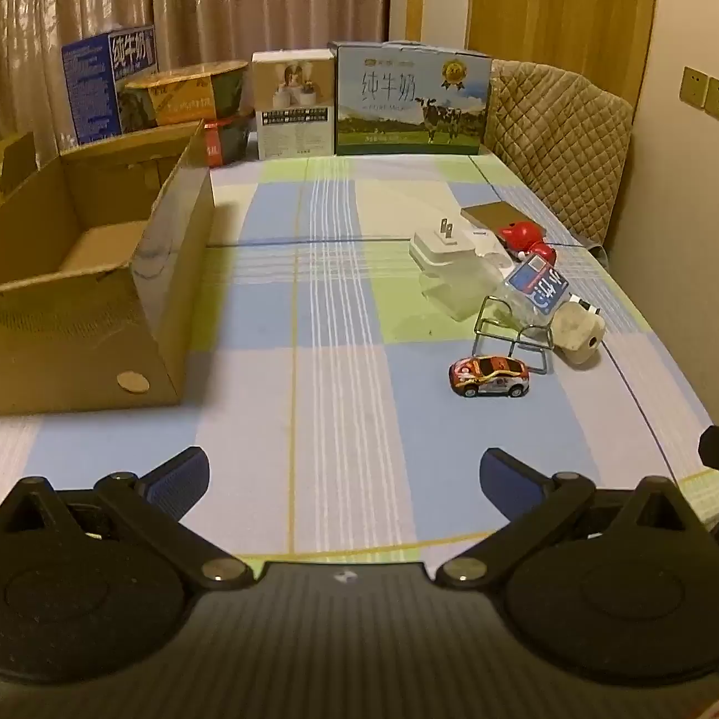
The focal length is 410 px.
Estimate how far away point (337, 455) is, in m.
0.27
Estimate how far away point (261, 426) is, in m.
0.29
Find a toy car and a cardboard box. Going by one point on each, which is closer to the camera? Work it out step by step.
Toy car: at (472, 375), depth ≈ 30.1 cm
Cardboard box: at (402, 95), depth ≈ 59.4 cm
Depths: 30.1 < 59.4
Closer to the camera: toy car
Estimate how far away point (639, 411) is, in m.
0.29
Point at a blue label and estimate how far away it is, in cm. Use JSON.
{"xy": [534, 278], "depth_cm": 35.8}
